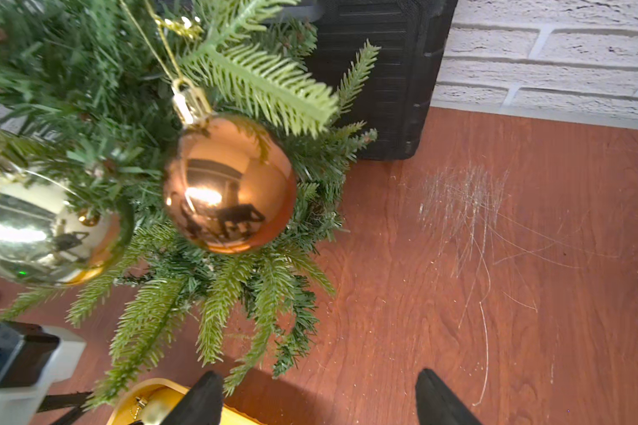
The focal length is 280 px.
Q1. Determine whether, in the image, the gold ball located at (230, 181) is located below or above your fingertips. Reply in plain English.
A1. The gold ball located at (230, 181) appears above the fingertips in the image.

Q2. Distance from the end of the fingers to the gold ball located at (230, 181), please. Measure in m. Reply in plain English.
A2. The gap is 0.070 meters.

